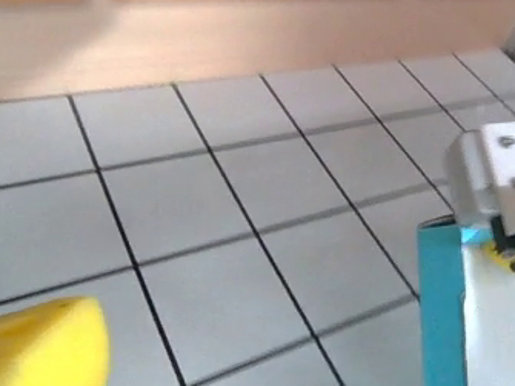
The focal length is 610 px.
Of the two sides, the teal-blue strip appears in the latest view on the right.
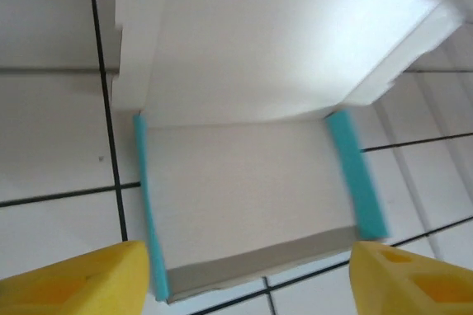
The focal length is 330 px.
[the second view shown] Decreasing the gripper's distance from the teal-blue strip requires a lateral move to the left.
